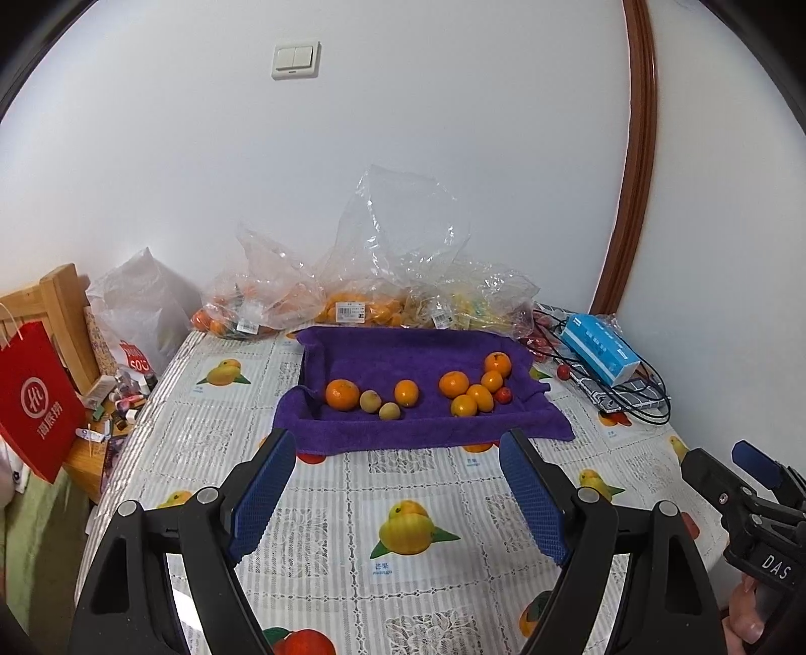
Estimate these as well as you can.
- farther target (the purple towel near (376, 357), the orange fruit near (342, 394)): purple towel
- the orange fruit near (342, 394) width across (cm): 4
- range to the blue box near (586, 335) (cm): 51
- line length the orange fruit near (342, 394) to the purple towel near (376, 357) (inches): 5
